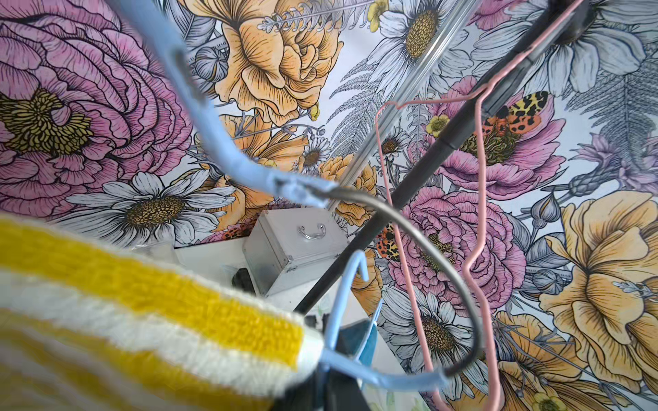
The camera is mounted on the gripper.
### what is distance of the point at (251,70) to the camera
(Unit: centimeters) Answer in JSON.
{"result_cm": 41.3}

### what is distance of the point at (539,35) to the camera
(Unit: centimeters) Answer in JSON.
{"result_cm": 19.6}

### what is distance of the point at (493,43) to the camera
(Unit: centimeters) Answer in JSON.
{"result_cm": 56.7}

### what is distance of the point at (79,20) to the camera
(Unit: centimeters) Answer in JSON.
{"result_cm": 26.4}

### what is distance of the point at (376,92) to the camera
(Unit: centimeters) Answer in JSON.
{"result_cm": 65.0}

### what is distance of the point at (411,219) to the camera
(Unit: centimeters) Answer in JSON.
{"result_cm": 71.7}

